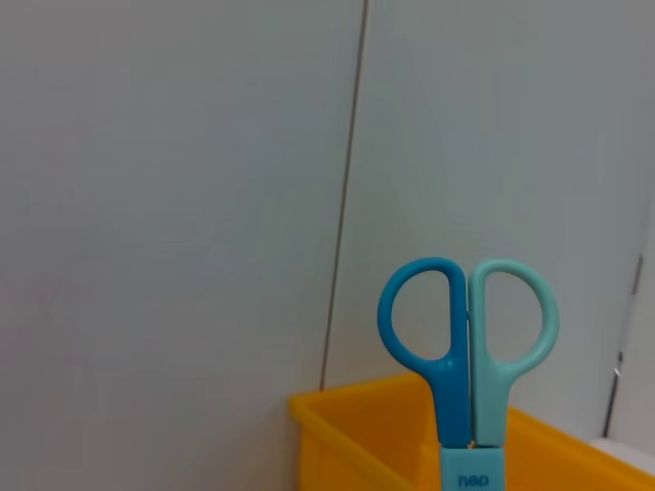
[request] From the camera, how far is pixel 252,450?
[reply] 407 mm
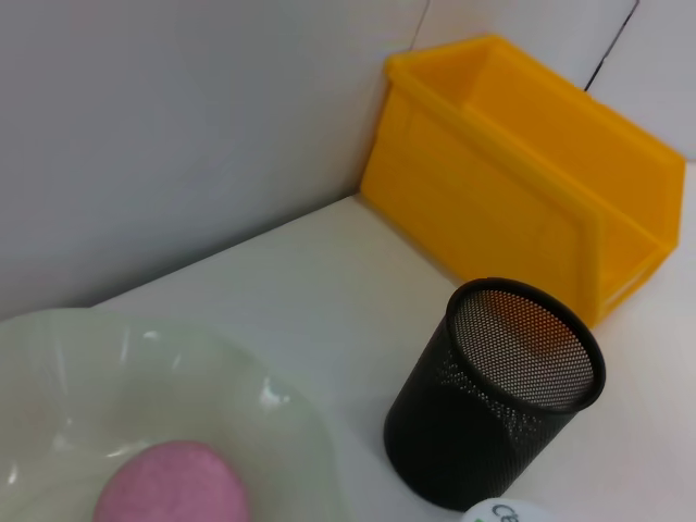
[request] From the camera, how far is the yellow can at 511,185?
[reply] 437 mm
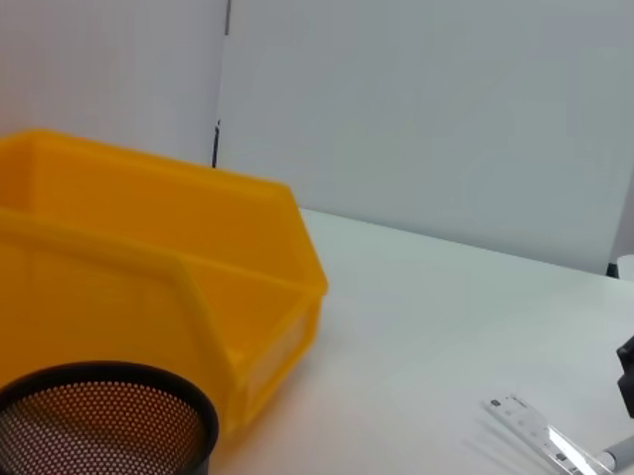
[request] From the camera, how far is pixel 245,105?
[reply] 856 mm
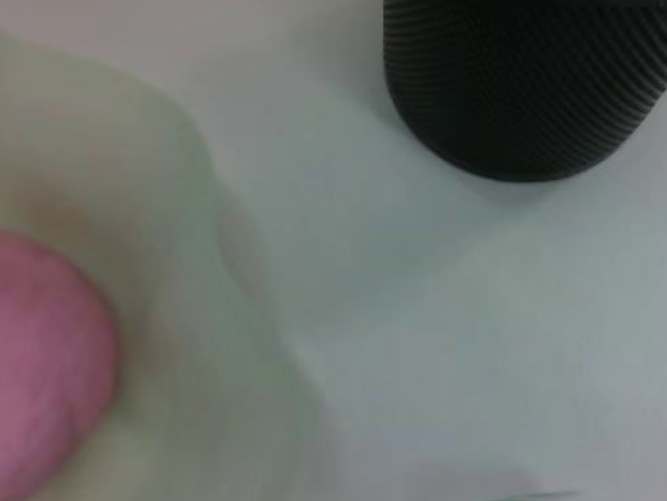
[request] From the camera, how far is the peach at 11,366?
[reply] 177 mm
